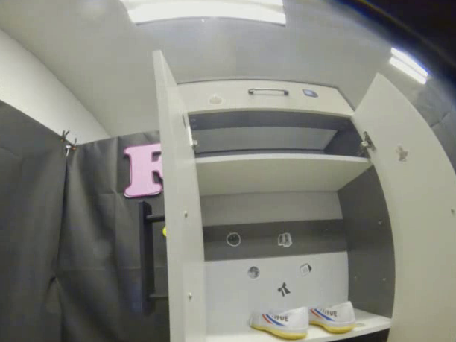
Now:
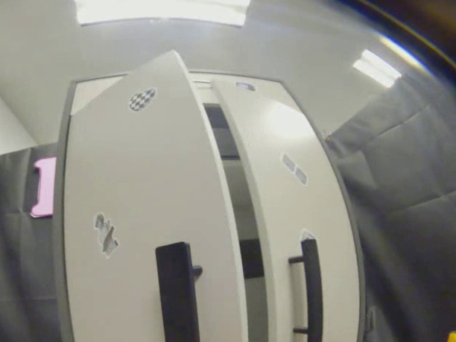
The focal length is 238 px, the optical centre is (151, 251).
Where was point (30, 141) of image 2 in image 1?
[104, 133]
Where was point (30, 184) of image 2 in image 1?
[122, 168]
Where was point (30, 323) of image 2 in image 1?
[121, 290]
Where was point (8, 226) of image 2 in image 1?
[103, 204]
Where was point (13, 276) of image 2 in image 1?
[109, 249]
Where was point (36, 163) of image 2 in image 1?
[126, 150]
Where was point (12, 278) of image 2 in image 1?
[107, 250]
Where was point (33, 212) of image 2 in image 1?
[127, 193]
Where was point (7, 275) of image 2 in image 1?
[102, 247]
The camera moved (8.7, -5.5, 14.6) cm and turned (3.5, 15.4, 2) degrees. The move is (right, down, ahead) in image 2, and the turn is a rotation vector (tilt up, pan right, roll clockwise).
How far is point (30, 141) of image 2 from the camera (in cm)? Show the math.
Same point in image 1: (104, 133)
Lens distortion: too large to triangulate
Depth by eye ≈ 225.6 cm
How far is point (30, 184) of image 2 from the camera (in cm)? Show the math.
Same point in image 1: (122, 168)
Lens distortion: too large to triangulate
Depth by eye ≈ 99.4 cm
